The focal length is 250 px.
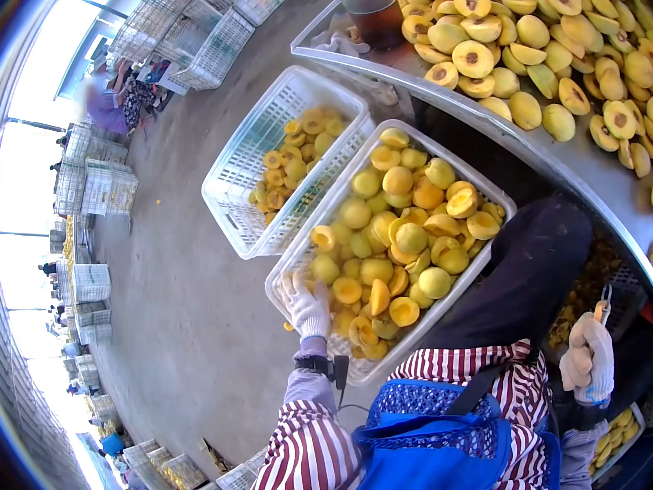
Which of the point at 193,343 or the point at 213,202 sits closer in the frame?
the point at 213,202

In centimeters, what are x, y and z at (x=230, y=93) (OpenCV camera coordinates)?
(-57.8, -87.0, 119.8)

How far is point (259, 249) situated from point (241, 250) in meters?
0.061

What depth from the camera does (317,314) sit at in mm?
499

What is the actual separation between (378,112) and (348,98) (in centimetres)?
19.2

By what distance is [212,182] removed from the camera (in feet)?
2.566

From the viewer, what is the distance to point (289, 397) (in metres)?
0.363

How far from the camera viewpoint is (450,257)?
0.459 metres

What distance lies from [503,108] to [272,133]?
0.736 m

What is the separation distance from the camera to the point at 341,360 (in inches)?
17.49

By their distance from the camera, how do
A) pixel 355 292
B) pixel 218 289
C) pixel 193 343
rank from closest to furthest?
pixel 355 292 → pixel 218 289 → pixel 193 343

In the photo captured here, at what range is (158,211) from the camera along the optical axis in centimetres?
141.7

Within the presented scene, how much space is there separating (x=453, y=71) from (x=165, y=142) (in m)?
1.921

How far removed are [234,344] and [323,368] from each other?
0.770m

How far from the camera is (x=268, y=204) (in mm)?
880

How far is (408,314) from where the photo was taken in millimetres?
498

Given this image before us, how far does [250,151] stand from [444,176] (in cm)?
64.1

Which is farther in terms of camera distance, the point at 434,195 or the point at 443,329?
the point at 434,195

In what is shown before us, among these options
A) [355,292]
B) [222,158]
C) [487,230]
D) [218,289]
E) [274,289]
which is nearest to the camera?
[487,230]

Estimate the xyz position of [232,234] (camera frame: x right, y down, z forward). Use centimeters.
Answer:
(-27.8, -3.1, 70.8)

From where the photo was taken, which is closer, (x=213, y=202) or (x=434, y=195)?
(x=434, y=195)

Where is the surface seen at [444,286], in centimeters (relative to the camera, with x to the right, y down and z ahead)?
(22.4, 8.1, 43.7)

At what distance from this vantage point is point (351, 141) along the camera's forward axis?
595 millimetres
